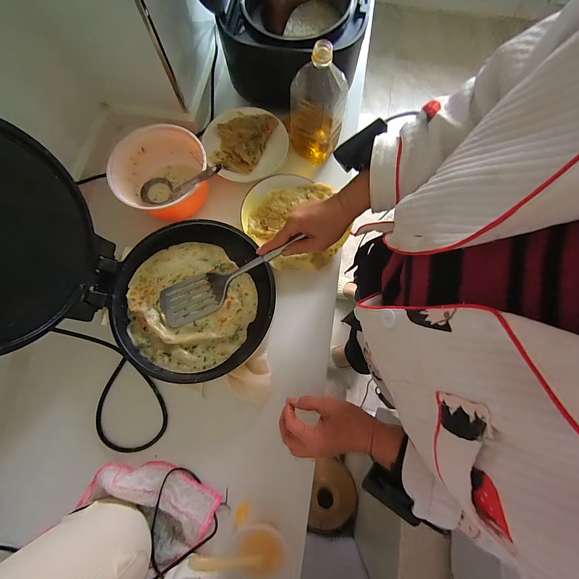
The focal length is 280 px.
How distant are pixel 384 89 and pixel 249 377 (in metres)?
1.682

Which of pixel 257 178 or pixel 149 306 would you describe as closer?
pixel 149 306

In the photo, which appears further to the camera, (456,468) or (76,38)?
(76,38)

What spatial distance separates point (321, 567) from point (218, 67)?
123.0cm

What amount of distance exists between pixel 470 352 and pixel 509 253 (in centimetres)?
7.0

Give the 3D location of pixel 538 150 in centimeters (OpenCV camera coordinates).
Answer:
(15.5, -8.6, 17.6)

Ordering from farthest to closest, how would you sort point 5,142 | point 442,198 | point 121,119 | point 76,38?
point 121,119 > point 76,38 > point 5,142 > point 442,198

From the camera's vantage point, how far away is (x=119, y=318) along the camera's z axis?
1.565 feet

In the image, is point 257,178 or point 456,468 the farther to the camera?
point 257,178

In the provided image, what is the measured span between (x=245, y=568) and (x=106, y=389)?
35.1cm

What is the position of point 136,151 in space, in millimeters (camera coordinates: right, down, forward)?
(-291, -263, 537)

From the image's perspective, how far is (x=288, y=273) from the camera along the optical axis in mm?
545

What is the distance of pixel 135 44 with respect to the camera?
473 mm

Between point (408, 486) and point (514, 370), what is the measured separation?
219mm

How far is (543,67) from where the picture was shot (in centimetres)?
18.6

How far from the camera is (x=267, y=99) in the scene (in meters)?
0.580

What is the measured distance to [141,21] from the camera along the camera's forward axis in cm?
43.9

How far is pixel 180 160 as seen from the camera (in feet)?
1.926

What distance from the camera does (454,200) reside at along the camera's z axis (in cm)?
21.8

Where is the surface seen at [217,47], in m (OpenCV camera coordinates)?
(-0.154, -0.521, 0.608)

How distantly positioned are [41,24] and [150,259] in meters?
0.386

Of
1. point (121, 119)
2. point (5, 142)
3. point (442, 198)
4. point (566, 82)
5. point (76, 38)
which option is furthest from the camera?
point (121, 119)

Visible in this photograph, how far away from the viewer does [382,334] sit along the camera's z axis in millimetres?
262
